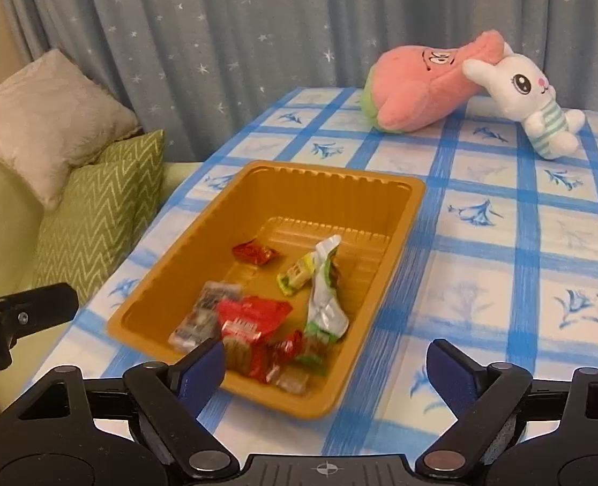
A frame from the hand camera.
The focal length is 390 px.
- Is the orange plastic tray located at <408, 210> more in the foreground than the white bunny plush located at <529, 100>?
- Yes.
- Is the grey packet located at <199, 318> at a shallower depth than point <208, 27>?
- Yes.
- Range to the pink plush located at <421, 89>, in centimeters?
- The camera is 52.0 centimeters from the pink plush located at <421, 89>.
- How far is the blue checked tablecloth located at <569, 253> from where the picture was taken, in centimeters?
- The blue checked tablecloth located at <569, 253> sits about 36.0 centimeters away.
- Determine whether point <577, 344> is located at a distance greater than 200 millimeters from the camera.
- Yes.
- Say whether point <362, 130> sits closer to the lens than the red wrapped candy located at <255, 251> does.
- No.
